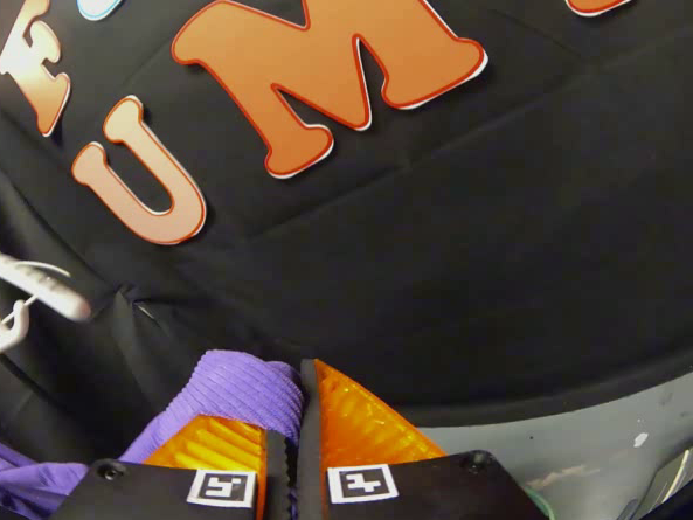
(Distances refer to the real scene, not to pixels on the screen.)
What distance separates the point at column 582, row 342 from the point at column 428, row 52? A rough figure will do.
Approximately 32 inches.

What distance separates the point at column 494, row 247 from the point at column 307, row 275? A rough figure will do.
Approximately 14 inches.

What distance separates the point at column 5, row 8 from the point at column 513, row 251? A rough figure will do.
Approximately 51 inches.

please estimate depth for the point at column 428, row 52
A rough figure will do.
Approximately 16 inches.

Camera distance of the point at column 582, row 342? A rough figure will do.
Approximately 30 inches.

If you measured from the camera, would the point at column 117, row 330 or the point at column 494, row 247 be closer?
The point at column 494, row 247.

